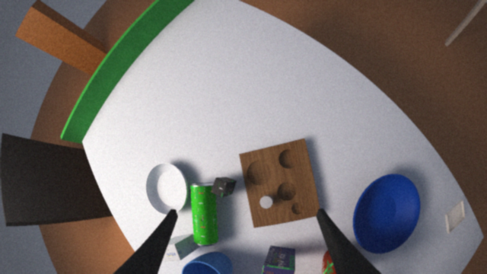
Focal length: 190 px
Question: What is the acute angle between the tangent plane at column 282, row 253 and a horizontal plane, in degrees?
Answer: 90°

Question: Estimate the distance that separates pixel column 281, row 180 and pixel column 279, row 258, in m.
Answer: 0.15 meters

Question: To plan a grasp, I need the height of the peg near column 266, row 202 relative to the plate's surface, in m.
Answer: 0.03 meters

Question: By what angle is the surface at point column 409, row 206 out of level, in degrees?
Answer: 43°

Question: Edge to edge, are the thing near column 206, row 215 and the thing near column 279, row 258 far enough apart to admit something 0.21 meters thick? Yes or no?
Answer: No

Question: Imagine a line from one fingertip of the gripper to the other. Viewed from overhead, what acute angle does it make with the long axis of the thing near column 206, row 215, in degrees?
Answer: 88°

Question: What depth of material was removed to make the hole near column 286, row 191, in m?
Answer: 0.01 meters

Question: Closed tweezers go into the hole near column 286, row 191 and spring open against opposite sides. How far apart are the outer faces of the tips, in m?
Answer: 0.04 meters

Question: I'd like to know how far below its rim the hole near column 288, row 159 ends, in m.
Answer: 0.01 meters

